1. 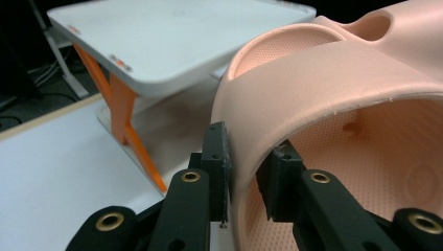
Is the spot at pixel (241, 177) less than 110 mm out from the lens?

yes

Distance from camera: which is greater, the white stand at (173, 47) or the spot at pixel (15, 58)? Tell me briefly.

The spot at pixel (15, 58) is farther.

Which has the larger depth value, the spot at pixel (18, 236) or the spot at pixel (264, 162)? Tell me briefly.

The spot at pixel (18, 236) is more distant.

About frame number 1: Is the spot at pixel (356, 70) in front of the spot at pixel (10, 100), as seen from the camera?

yes

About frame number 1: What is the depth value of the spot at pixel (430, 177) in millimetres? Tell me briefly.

Maybe 123 mm.

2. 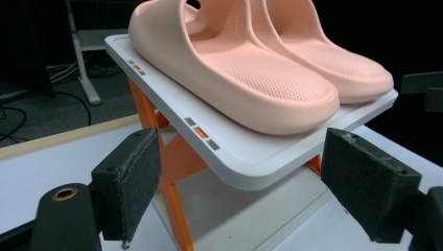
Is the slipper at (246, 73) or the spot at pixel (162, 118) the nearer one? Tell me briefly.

That's the slipper at (246, 73).

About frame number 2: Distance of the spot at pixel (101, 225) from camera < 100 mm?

yes

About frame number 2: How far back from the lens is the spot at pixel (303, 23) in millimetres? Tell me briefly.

285 mm from the camera.

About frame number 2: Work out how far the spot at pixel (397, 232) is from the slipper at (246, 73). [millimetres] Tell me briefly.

The distance is about 120 mm.

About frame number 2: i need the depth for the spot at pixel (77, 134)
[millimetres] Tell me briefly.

The depth is 400 mm.

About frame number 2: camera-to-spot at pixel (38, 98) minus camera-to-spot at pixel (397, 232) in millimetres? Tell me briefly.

Roughly 1478 mm farther from the camera.

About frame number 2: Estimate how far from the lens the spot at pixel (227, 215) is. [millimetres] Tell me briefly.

Close to 286 mm.

